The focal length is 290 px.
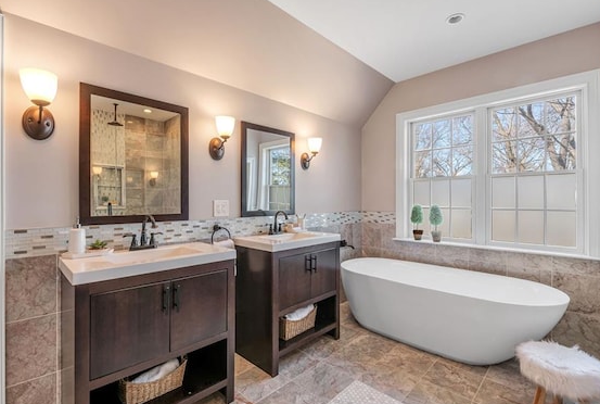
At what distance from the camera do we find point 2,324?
1.51m

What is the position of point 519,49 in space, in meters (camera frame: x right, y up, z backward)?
(2.02, 1.41, -2.74)

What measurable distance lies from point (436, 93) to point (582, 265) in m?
2.07

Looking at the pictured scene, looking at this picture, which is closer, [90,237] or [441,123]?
[90,237]

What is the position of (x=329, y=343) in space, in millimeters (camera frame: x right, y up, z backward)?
(268, -1298, -2708)

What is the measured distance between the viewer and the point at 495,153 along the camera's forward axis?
10.0 ft

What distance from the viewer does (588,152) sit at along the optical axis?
95.9 inches

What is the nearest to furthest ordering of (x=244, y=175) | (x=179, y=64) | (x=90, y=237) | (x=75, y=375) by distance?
(x=75, y=375) < (x=90, y=237) < (x=179, y=64) < (x=244, y=175)

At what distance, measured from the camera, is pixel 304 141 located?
3.26 metres

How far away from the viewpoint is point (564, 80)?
251 cm

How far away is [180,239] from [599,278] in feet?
10.8

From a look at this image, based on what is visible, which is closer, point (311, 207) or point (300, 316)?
point (300, 316)

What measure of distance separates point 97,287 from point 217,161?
4.34ft

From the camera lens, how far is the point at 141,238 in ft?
6.52

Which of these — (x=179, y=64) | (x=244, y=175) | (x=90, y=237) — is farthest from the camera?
(x=244, y=175)

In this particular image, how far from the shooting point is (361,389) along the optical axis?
2.06 meters

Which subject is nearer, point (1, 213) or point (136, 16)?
point (1, 213)

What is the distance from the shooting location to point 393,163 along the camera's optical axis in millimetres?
3657

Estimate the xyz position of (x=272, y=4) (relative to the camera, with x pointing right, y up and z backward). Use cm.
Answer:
(-20, 142, -212)

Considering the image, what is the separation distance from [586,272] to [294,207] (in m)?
2.53

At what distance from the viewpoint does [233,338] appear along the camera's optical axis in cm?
195

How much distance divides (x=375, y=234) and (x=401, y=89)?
1.79m

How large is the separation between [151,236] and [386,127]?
2948 mm
